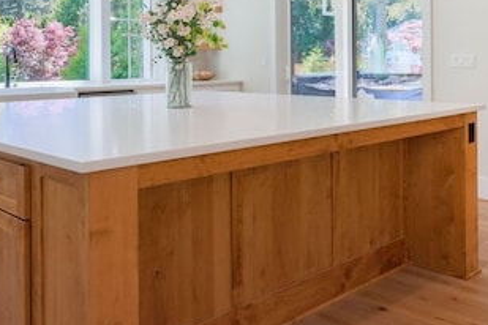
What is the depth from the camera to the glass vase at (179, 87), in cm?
283.4
